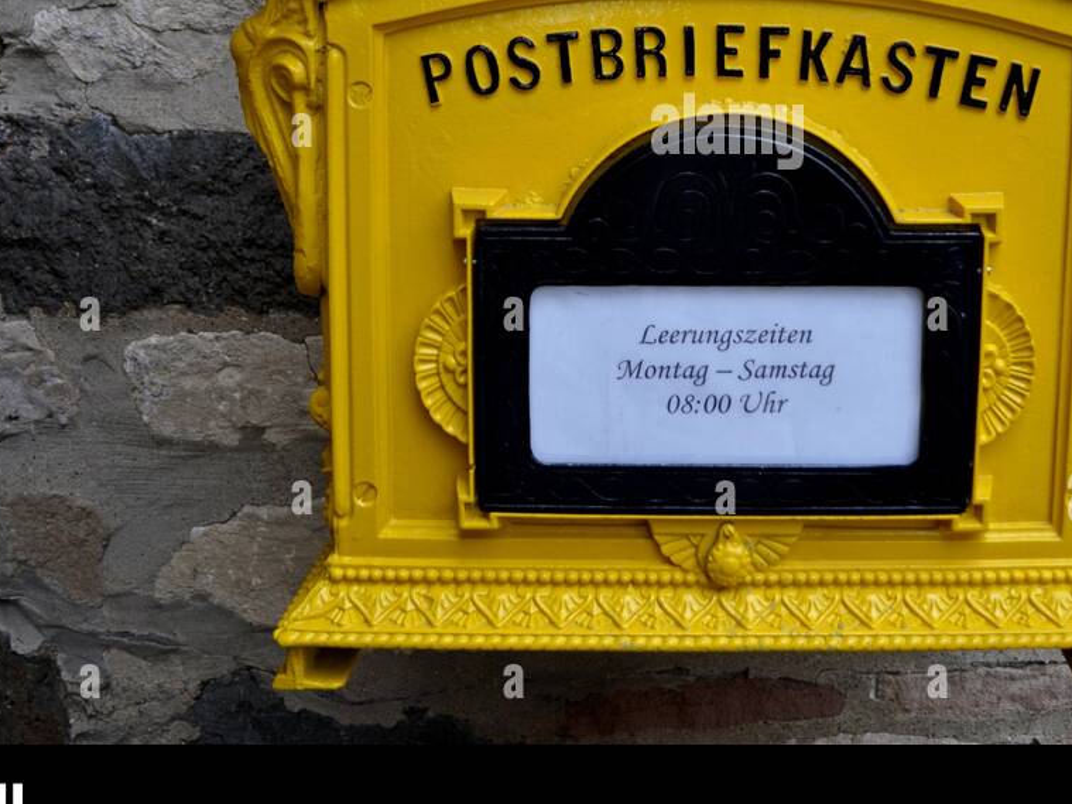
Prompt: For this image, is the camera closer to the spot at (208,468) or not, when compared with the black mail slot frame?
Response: no

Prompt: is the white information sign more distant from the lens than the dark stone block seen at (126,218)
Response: no

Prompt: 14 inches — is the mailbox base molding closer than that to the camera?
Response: no

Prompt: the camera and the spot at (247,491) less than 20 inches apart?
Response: no

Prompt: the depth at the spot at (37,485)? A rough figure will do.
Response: 36 inches.

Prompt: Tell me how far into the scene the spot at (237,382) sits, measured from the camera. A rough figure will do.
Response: Close to 36 inches.

